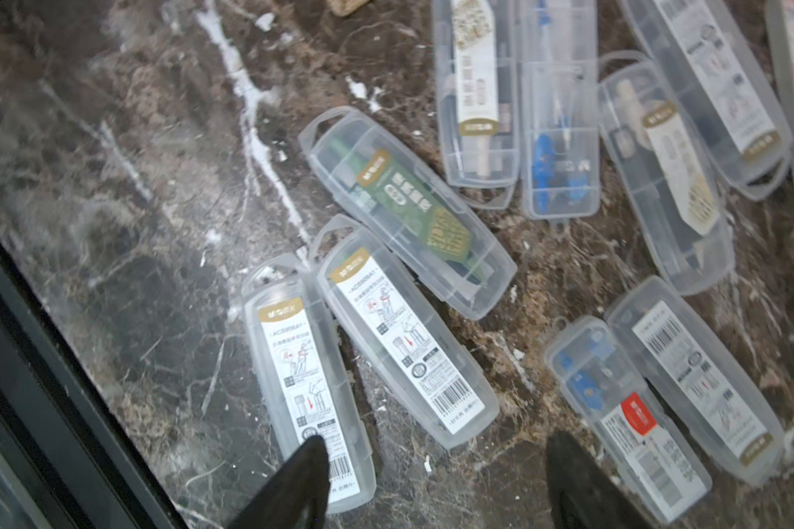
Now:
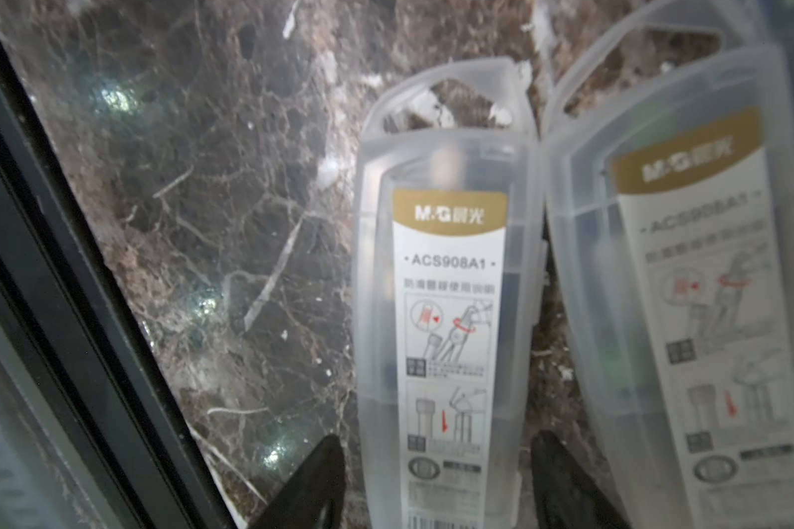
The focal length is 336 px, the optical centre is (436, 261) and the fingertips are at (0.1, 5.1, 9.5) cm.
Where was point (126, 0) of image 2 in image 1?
[121, 273]
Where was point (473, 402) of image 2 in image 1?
[318, 386]
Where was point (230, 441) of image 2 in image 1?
[204, 500]
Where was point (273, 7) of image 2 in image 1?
[194, 257]
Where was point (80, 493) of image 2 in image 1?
out of view
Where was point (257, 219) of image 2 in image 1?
[201, 349]
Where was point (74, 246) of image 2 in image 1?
[88, 407]
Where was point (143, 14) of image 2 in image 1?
[130, 276]
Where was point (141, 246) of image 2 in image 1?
[133, 391]
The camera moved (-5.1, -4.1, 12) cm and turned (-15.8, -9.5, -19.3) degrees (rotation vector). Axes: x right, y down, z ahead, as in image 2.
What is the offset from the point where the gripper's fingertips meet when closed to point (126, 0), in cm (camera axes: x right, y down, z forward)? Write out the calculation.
Match in image 1: (121, 273)
Lens distortion: small
Corrected for the turn = (121, 273) rotated by (15.8, 9.5, 19.3) degrees = (222, 94)
Parallax in x = 222 − 126 = 96 px
Pixels from centre = 222 − 436 = -214 px
Depth = (focal length × move right − pixels from centre × move ahead) ÷ parallax = (336 × (-5.1) − (-214) × 12) ÷ 96 = (-1713.6 − (-2568)) ÷ 96 = 854.4 ÷ 96 = 8.9 cm
Right of the camera ≈ -8.2 cm
Down from the camera ≈ -6.5 cm
Offset = (right, down, depth) − fingertips = (-8.2, -6.5, 8.9) − (0.1, 5.1, 9.5) = (-8.3, -11.6, -0.6) cm
Between the fingers? no
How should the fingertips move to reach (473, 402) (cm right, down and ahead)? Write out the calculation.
Match in image 1: (318, 386)
Lens distortion: small
Corrected for the turn = (318, 386) rotated by (15.8, 9.5, 19.3) degrees = (364, 254)
Parallax in y = 254 − 402 = -148 px
Pixels from centre = 254 − 261 = -7 px
Depth = (focal length × move down − pixels from centre × move ahead) ÷ parallax = (336 × (-4.1) − (-7) × 12) ÷ (-148) = (-1377.6 − (-84)) ÷ (-148) = -1293.6 ÷ (-148) = 8.7 cm
Right of the camera ≈ 1.0 cm
Down from the camera ≈ 3.4 cm
Offset = (right, down, depth) − fingertips = (1.0, 3.4, 8.7) − (0.1, 5.1, 9.5) = (0.9, -1.7, -0.8) cm
Between the fingers? maybe
